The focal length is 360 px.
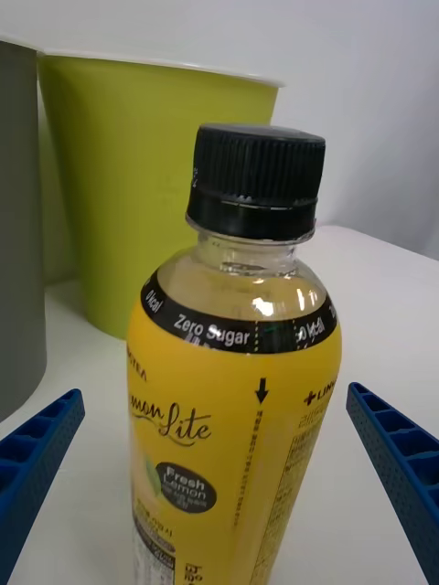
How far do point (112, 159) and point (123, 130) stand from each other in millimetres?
22

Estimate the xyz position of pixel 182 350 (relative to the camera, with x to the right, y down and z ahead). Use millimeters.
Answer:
(-8, 13, 83)

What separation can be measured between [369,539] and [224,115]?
281 mm

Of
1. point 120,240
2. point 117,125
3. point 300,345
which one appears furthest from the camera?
point 120,240

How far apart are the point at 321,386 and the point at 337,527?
16.9 cm

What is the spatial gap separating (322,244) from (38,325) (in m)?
0.51

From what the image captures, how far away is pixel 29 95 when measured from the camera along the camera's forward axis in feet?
0.65

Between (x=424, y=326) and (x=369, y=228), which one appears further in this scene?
(x=369, y=228)

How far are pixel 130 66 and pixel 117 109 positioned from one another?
0.03m

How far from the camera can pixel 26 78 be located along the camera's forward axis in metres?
0.19

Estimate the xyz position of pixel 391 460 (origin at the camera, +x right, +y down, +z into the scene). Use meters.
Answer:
(0.052, 0.050, 0.107)

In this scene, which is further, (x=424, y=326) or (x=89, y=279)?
(x=424, y=326)

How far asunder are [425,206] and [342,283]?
0.60 metres

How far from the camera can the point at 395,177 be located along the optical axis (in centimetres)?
79.2

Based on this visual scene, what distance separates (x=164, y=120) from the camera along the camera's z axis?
23.8 centimetres

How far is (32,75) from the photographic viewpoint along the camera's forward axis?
0.20m

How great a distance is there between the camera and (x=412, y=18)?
1.981 ft

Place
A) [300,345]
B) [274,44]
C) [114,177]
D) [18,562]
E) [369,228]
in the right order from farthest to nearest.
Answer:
[369,228]
[274,44]
[114,177]
[18,562]
[300,345]

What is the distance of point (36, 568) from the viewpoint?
17.6cm

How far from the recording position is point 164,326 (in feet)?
0.28

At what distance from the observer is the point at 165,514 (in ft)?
0.36

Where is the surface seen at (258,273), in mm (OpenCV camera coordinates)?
(10, -5, 88)

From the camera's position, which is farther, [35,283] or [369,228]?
[369,228]
